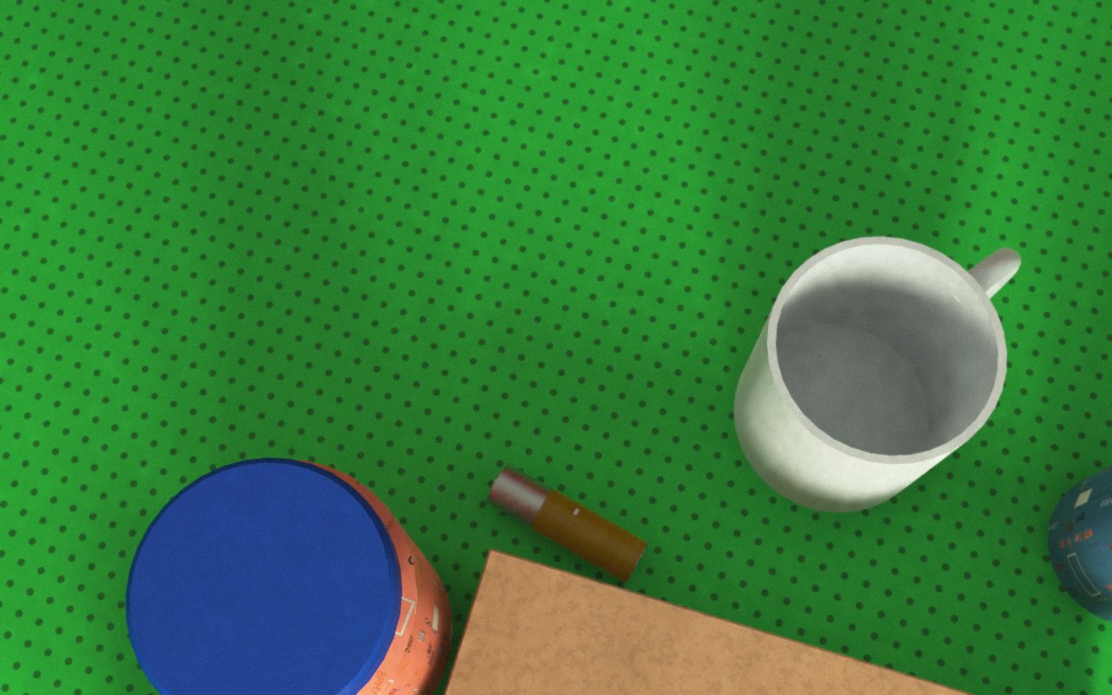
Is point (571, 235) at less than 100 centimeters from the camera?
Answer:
Yes
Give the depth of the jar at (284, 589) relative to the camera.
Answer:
I'd estimate 36.6 centimeters.
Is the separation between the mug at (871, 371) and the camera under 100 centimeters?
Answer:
Yes
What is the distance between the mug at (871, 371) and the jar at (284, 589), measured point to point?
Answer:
That's roughly 27.7 centimeters.
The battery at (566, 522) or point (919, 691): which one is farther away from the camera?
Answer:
Probably the battery at (566, 522).
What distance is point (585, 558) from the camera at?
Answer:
Estimated at 50.7 centimeters.
